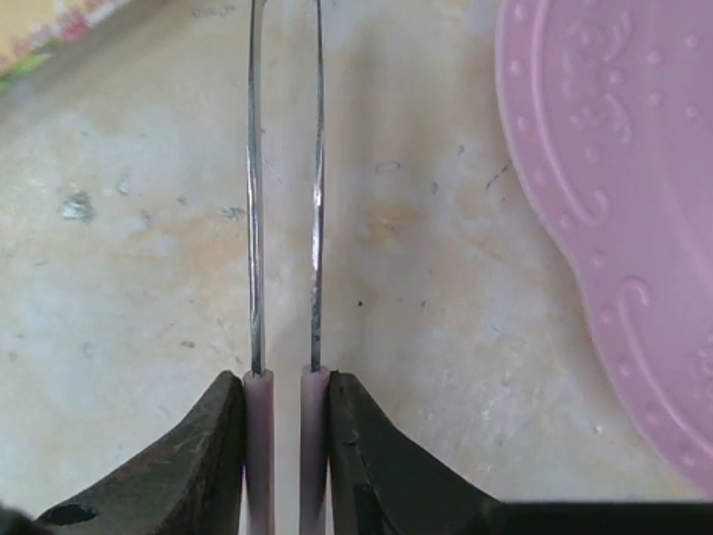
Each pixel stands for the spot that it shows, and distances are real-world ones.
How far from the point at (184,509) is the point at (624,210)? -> approx. 5.3 inches
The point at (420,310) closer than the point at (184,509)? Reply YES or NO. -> NO
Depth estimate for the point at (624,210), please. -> approx. 6.6 inches
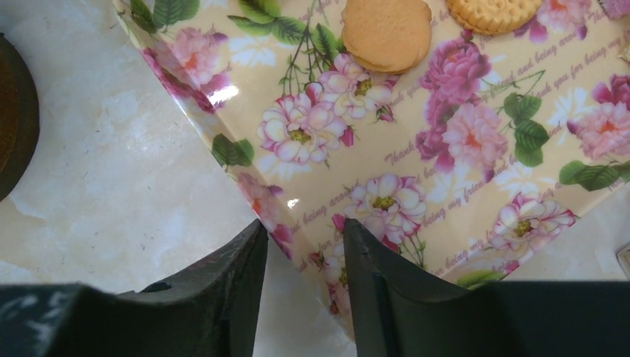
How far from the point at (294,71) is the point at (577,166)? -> approx. 5.9 inches
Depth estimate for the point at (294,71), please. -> approx. 6.1 inches
